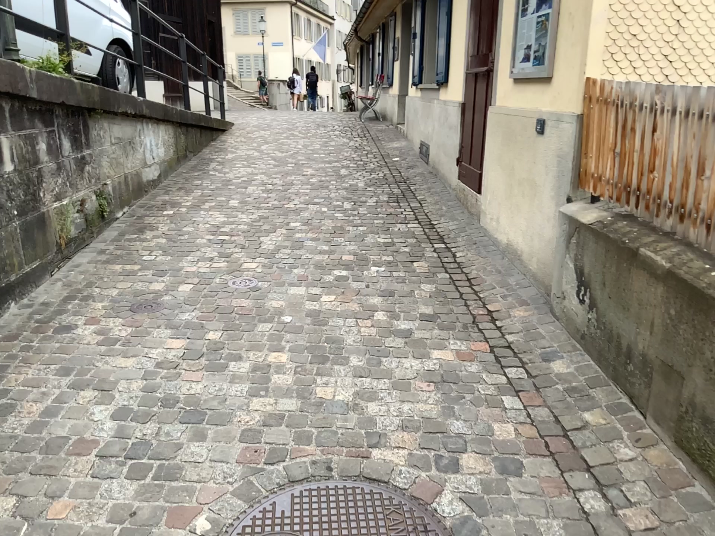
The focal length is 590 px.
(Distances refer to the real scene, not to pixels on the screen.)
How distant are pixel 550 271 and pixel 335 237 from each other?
6.22 ft

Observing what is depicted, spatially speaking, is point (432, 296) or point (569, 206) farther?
point (432, 296)

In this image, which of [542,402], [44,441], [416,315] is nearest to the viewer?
[44,441]

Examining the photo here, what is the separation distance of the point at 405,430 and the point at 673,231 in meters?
1.30

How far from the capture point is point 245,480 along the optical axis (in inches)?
80.4

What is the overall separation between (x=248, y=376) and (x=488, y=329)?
4.36ft

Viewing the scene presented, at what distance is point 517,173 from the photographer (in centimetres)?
392

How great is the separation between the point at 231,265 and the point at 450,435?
2219 mm

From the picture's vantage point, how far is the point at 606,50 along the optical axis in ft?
9.41

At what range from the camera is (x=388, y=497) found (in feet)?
6.52

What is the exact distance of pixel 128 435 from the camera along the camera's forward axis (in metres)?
2.25

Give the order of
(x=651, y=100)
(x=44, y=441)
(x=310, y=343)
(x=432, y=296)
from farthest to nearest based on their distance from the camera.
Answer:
(x=432, y=296), (x=310, y=343), (x=651, y=100), (x=44, y=441)

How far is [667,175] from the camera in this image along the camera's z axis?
2.28m

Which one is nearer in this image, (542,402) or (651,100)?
(651,100)

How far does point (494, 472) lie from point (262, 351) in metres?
1.27

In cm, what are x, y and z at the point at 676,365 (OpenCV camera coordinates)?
(114, 34, 209)

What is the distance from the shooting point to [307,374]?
272cm

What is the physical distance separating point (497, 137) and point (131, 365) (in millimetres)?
3023

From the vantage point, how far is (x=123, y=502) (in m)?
1.93

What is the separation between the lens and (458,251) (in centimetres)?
441

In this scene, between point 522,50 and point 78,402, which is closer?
point 78,402

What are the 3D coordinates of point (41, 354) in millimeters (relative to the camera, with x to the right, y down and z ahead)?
(-1469, 410, 2818)

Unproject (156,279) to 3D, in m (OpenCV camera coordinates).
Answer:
(-1.24, 0.07, 3.79)
